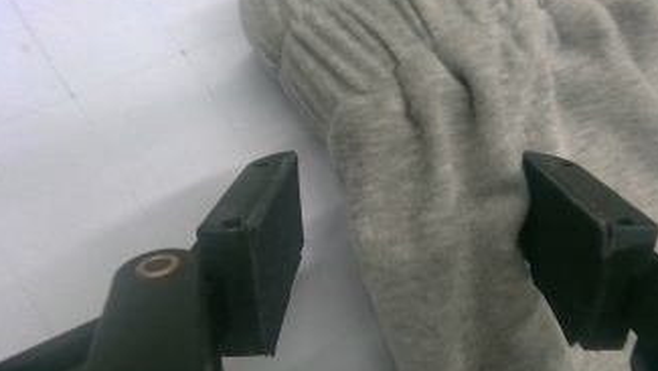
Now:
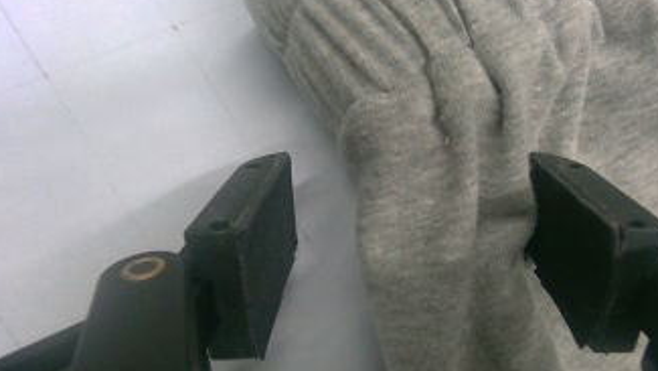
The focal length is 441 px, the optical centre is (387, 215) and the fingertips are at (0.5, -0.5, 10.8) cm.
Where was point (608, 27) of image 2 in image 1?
[561, 33]
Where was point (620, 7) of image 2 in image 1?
[569, 15]
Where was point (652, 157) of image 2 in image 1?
[609, 150]
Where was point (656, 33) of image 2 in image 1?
[603, 39]
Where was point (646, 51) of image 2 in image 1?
[596, 55]
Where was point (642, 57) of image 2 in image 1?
[593, 60]
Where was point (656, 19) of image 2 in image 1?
[602, 27]
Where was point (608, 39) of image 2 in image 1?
[562, 44]
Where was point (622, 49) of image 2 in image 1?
[575, 53]
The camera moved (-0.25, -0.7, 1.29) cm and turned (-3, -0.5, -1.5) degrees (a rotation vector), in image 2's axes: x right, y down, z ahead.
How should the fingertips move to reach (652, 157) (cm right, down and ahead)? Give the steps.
In image 1: (609, 150)
Lens distortion: small
With the camera's turn undone = (609, 150) rotated by (3, 0.5, 1.5) degrees = (618, 132)
Parallax in x = 618 - 652 = -34 px
Pixels from centre = 618 - 387 = 231 px
Depth = (focal length * move right - pixels from centre * move ahead) / parallax = (441 * (-0.25) - 231 * 1.29) / (-34) = (-110.25 - 297.99) / (-34) = -408.24 / (-34) = 12.0 cm
Right of the camera = (x - centre x) * depth / focal length = (652 - 387) * 12.0 / 441 = 7.2 cm
Down from the camera = (y - centre y) * depth / focal length = (157 - 215) * 12.0 / 441 = -1.6 cm
Offset = (right, down, depth) - fingertips = (7.2, -1.6, 12.0) - (0.5, -0.5, 10.8) = (6.7, -1.1, 1.2) cm
If I closed now, would that point be between the fingertips? no
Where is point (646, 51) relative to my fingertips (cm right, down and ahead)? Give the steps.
In image 1: (596, 55)
Lens distortion: small
With the camera's turn undone = (596, 55) rotated by (3, 0.5, 1.5) degrees = (610, 33)
Parallax in x = 610 - 646 = -36 px
Pixels from centre = 610 - 387 = 223 px
Depth = (focal length * move right - pixels from centre * move ahead) / parallax = (441 * (-0.25) - 223 * 1.29) / (-36) = (-110.25 - 287.67) / (-36) = -397.92 / (-36) = 11.1 cm
Right of the camera = (x - centre x) * depth / focal length = (646 - 387) * 11.1 / 441 = 6.5 cm
Down from the camera = (y - centre y) * depth / focal length = (51 - 215) * 11.1 / 441 = -4.1 cm
Offset = (right, down, depth) - fingertips = (6.5, -4.1, 11.1) - (0.5, -0.5, 10.8) = (6.0, -3.6, 0.3) cm
If I closed now, would that point be between the fingertips? no
